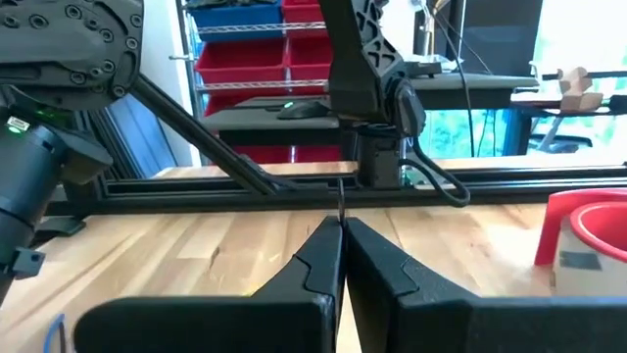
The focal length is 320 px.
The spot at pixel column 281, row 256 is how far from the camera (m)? 0.282 m
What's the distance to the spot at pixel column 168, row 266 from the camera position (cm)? 27.6 cm
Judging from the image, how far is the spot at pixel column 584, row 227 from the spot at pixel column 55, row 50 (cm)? 30.7 cm
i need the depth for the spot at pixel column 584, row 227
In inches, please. 7.8 in
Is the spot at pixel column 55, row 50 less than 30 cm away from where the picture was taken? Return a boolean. true
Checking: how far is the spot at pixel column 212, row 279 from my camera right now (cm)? 25.5 cm
